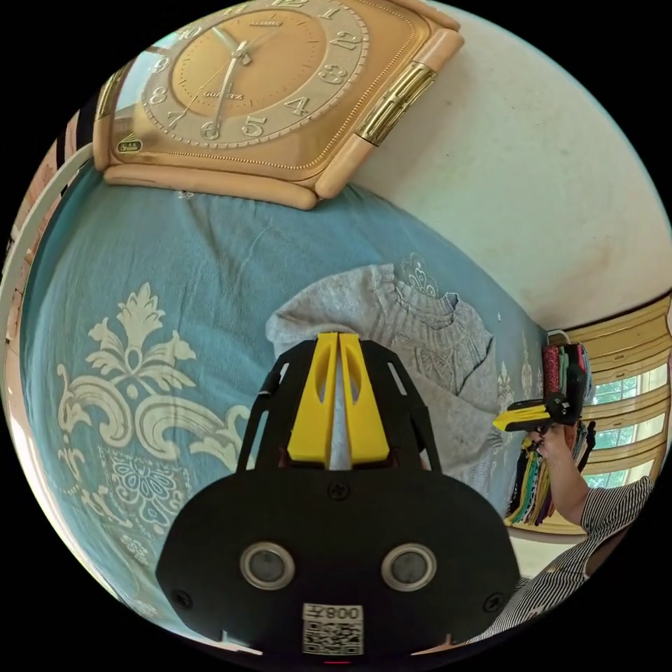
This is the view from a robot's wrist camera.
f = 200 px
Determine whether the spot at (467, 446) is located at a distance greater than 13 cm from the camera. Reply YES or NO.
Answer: YES
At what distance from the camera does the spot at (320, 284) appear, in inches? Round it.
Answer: Maybe 8 in.
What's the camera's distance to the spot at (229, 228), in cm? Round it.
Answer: Roughly 17 cm.
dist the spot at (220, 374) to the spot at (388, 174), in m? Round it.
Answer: About 0.38 m, straight-line.
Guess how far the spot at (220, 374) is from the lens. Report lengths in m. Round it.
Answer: 0.15 m.
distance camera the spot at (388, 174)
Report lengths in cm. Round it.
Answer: Estimated at 26 cm.
